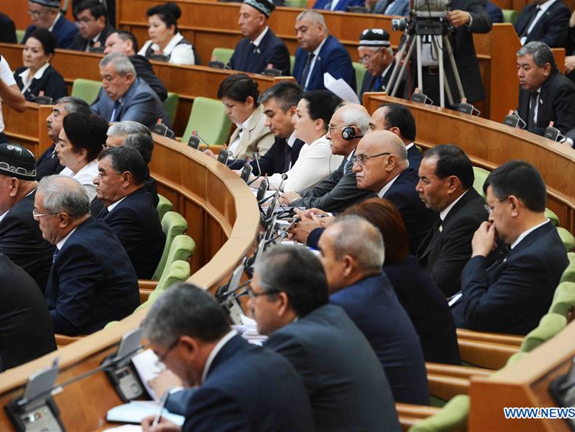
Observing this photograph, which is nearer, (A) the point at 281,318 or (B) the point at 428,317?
(A) the point at 281,318

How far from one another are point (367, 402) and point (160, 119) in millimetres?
7359

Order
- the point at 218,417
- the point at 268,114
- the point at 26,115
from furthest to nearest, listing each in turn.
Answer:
the point at 26,115 → the point at 268,114 → the point at 218,417

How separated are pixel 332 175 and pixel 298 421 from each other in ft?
17.7

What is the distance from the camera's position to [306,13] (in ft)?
41.6

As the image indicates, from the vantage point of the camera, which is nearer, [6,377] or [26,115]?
[6,377]

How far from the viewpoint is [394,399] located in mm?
4757

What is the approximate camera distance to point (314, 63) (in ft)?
40.9

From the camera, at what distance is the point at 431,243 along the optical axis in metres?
7.23

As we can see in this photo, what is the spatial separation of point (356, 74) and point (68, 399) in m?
9.46

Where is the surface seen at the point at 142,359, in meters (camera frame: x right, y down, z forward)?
(-0.31, 0.31, 4.41)

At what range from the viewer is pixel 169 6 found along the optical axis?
582 inches

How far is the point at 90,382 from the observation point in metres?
4.23

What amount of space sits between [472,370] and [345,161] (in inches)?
148

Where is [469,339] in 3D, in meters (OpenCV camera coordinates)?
(0.52, 0.35, 5.85)

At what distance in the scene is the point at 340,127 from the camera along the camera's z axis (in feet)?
28.5

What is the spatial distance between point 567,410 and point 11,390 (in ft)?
3.38

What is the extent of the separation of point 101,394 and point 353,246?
0.79m

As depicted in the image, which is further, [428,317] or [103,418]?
[428,317]

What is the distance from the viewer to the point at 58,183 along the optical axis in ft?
22.5

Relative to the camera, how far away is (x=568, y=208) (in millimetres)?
8059

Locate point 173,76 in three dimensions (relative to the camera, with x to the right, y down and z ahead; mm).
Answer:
(-766, -939, 13729)

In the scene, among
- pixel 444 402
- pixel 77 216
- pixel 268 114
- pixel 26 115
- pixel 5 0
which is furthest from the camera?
pixel 5 0
